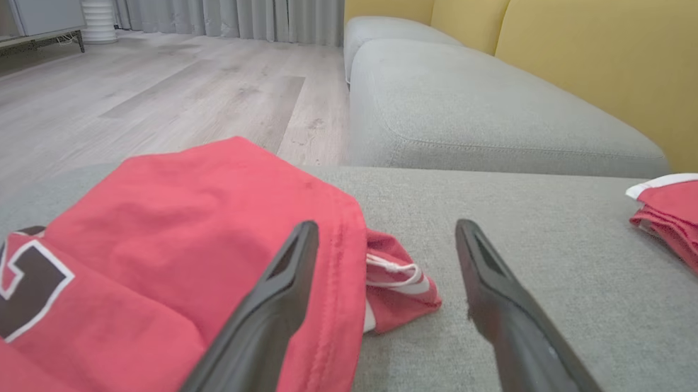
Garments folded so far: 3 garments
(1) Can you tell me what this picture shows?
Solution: Two dark gripper fingers reach over a grey sofa with a yellow back, where a red garment lies on the left and another folded red cloth sits at the right, with a wood-look floor and grey curtains behind.
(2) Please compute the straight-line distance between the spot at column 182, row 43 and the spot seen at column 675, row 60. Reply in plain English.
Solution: Measured point to point, the spot at column 182, row 43 and the spot seen at column 675, row 60 are 309.0 cm apart.
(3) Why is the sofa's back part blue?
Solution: The back part of the sofa is actually yellow, not blue.
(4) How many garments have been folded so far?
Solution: 3 garments have been folded so far.
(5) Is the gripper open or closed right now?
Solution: The gripper is open, with a clear gap between its two fingers.
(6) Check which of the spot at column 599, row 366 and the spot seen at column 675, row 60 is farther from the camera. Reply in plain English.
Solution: In terms of distance to the camera, between the spot at column 599, row 366 and the spot seen at column 675, row 60 the larger belongs to the spot seen at column 675, row 60.
